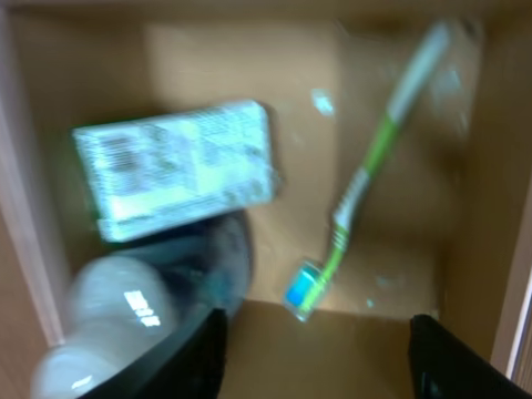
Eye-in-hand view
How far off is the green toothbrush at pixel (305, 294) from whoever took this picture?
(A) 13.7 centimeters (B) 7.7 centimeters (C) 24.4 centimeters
C
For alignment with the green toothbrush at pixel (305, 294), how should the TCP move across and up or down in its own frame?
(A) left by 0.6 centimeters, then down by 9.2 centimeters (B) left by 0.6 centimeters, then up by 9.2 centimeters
A
